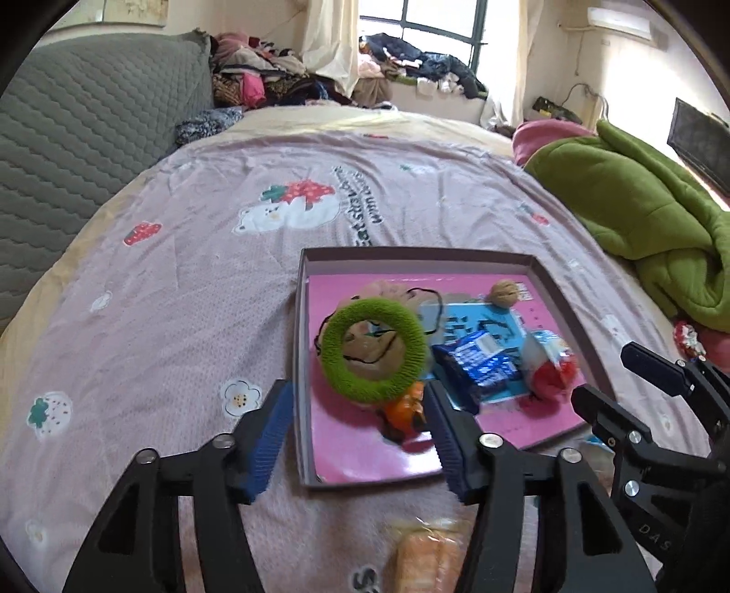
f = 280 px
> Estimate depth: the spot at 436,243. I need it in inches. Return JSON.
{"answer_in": 14.4}
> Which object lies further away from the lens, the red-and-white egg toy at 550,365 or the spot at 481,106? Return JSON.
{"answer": "spot at 481,106"}
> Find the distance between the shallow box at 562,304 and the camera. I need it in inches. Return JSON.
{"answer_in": 10.9}
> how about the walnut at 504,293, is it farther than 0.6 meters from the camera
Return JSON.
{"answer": false}
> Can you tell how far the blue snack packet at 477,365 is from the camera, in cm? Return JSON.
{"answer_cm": 21.1}
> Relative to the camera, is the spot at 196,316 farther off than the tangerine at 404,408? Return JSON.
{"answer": true}
